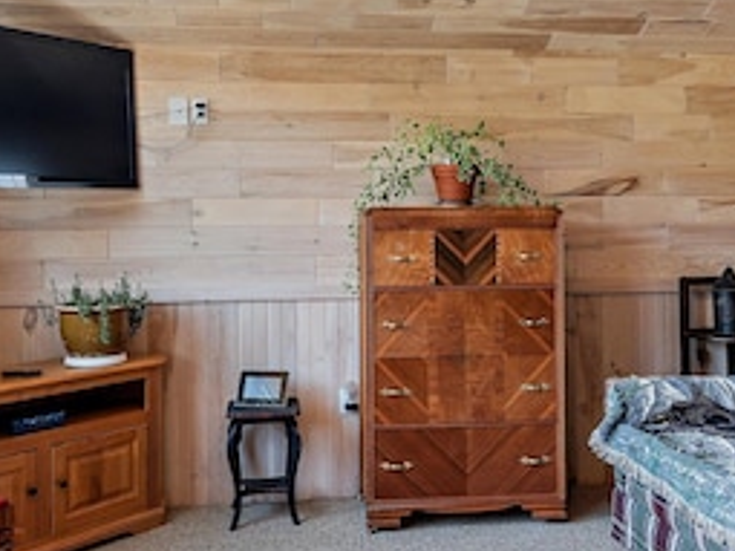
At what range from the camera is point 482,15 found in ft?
11.8

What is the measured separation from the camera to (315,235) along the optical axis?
12.8 feet

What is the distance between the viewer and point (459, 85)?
153 inches

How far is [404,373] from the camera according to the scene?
3496 mm

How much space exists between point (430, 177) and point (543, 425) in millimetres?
1207

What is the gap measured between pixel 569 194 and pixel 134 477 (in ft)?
7.58

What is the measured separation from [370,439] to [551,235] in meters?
1.13

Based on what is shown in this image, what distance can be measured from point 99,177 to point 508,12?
1904 millimetres

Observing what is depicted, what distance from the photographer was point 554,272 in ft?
11.4

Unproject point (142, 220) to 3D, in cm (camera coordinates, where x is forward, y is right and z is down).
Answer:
(381, -100, -26)

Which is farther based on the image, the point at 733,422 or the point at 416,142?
the point at 416,142

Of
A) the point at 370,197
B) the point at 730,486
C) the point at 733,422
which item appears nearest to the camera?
the point at 730,486

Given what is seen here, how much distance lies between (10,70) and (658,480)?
111 inches

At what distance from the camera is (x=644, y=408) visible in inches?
122

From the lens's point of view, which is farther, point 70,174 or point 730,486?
point 70,174

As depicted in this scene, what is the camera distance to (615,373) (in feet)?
13.3

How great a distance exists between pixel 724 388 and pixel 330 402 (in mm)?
1721

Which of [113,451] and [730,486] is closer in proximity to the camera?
[730,486]

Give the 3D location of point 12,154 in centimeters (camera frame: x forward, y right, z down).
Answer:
(333, -138, -48)

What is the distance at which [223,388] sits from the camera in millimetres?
3912

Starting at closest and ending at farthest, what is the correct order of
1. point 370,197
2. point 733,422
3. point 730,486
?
point 730,486
point 733,422
point 370,197

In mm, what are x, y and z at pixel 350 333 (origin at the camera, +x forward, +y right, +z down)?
(3942, -70, 257)

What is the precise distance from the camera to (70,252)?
12.4 feet
